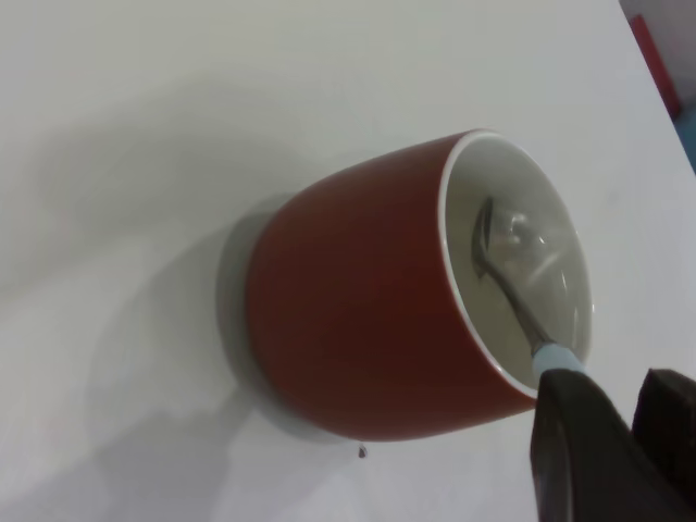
What distance separates the point at (207, 483) from the camera? 0.204 m
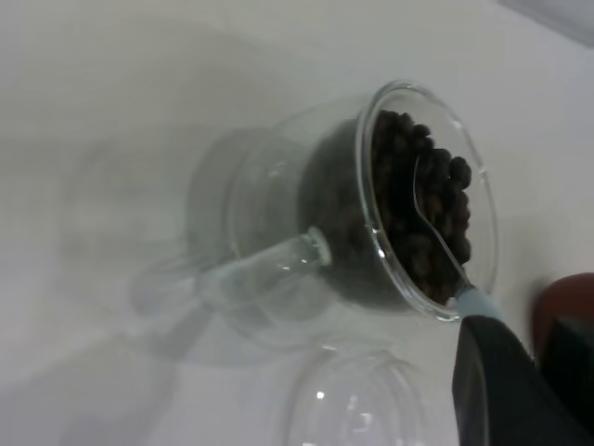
What distance separates the point at (336, 180) from the camera? 0.185 m
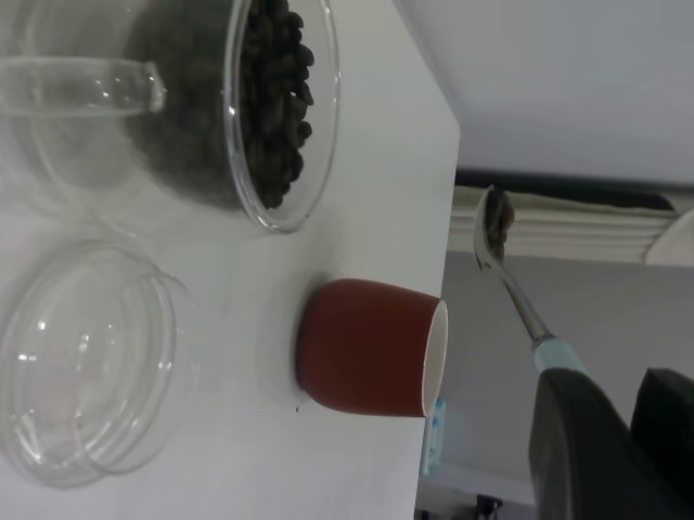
What distance separates the point at (615, 314) from the camera? 1.555 m
